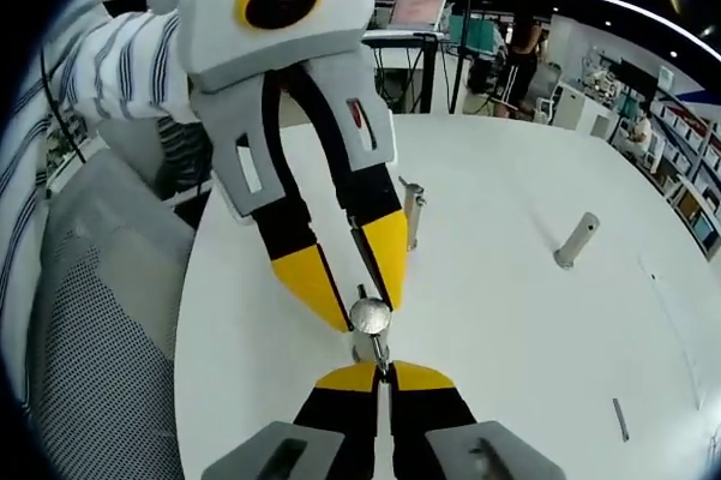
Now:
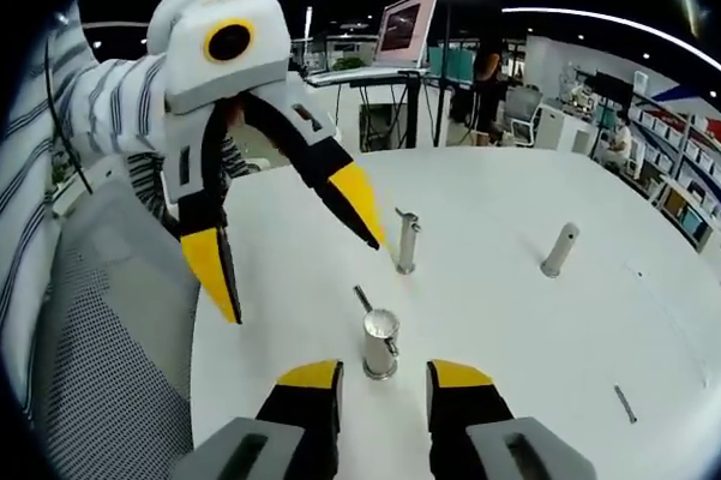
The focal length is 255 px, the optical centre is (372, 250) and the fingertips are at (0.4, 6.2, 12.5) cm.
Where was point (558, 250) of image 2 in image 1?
[574, 240]
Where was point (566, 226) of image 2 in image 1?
[586, 216]
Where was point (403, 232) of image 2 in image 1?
[407, 204]
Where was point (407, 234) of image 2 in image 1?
[411, 208]
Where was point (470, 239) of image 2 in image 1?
[481, 217]
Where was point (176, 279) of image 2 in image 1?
[168, 246]
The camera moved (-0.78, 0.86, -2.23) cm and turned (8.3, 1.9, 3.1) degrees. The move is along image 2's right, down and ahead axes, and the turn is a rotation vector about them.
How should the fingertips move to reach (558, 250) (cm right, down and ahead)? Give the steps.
In image 1: (574, 240)
Lens distortion: too large to triangulate
Depth by eye ≈ 22.5 cm
Right of the camera ≈ 20.4 cm
Down from the camera ≈ -0.1 cm
Offset = (right, down, depth) - fingertips = (20.4, -0.1, 22.5) - (0.4, 6.2, 12.5) = (20.0, -6.3, 10.0) cm
Between the fingers? no
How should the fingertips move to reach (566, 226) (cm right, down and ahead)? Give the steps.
In image 1: (586, 216)
Lens distortion: too large to triangulate
Depth by eye ≈ 21.3 cm
Right of the camera ≈ 20.8 cm
Down from the camera ≈ -2.6 cm
Offset = (right, down, depth) - fingertips = (20.8, -2.6, 21.3) - (0.4, 6.2, 12.5) = (20.4, -8.8, 8.8) cm
Between the fingers? no
